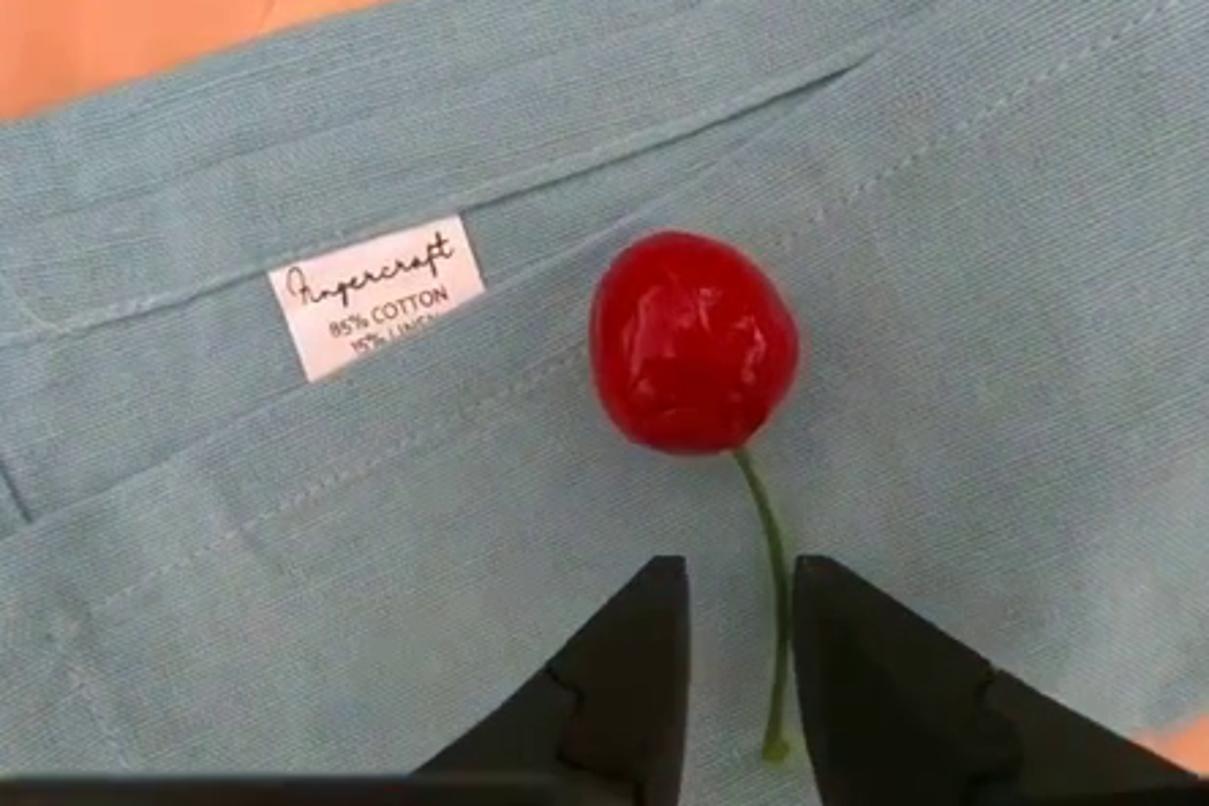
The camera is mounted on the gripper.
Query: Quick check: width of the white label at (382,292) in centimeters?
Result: 1.2 centimeters wide.
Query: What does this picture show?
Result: A shiny red cherry with a green stem lies on a folded blue-grey cloth with a small label, with dark gripper jaws on either side of the stem.
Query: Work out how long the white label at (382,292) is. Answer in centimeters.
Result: around 2.5 centimeters
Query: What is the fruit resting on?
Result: A folded blue-grey cloth
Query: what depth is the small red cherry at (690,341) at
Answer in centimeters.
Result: Looks like 9.8 centimeters.
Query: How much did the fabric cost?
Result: Can't tell from the photo
